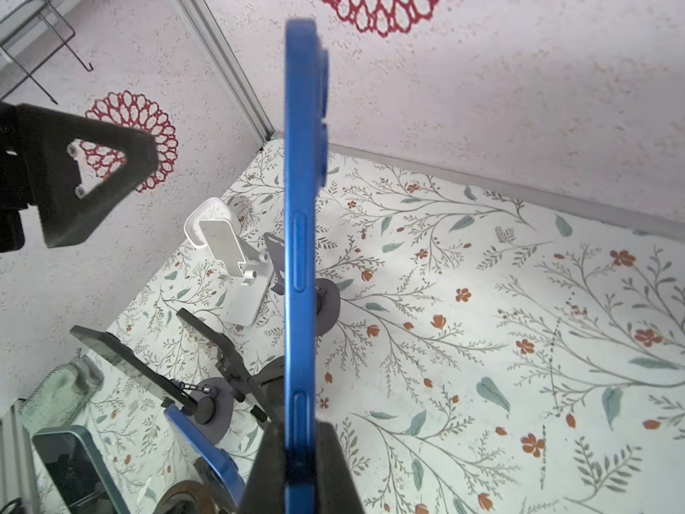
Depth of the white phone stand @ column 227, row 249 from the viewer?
Around 43.8 centimetres.
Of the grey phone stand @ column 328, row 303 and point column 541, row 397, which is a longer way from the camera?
The grey phone stand @ column 328, row 303.
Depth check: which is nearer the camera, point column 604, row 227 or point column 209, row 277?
Point column 604, row 227.
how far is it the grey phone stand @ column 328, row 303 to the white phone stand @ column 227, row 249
Around 16.1 centimetres.
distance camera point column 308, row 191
Around 6.7 centimetres.
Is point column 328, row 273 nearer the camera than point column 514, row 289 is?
No.
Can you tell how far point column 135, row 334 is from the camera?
Around 52.8 centimetres.
